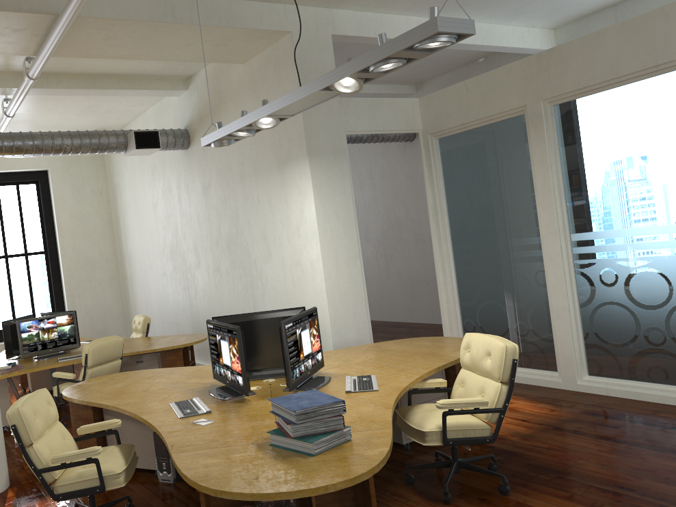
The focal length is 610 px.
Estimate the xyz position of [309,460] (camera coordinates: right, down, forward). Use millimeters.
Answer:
(-143, 1042, 3079)

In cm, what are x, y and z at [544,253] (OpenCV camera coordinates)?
(208, 0, 681)

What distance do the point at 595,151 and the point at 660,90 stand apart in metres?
0.72

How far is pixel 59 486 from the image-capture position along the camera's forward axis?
3670mm

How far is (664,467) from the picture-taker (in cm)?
466

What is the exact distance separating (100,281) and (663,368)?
9.58 meters

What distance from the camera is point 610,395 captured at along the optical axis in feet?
21.1

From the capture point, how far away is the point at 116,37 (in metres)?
5.84

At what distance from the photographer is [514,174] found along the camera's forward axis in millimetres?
7028

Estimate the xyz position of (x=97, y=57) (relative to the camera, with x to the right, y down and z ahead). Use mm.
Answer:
(-2605, -2155, 6276)

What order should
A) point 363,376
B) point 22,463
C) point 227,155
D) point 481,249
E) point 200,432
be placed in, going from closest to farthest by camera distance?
point 200,432
point 363,376
point 22,463
point 481,249
point 227,155

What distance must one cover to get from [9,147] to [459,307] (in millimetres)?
6024

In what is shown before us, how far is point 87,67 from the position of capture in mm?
7379

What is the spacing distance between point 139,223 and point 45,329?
3727mm

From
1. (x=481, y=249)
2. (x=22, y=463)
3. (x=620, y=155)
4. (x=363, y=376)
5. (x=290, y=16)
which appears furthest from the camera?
(x=481, y=249)

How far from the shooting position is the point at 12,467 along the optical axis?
17.8ft

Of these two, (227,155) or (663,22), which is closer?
(663,22)

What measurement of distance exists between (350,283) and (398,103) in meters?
2.31

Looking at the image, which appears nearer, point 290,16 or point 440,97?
point 290,16

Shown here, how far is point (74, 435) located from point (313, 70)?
4.55 metres

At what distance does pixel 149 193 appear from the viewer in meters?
10.3

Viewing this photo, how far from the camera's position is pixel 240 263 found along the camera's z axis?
8.10m

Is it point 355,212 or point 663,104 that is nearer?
point 663,104
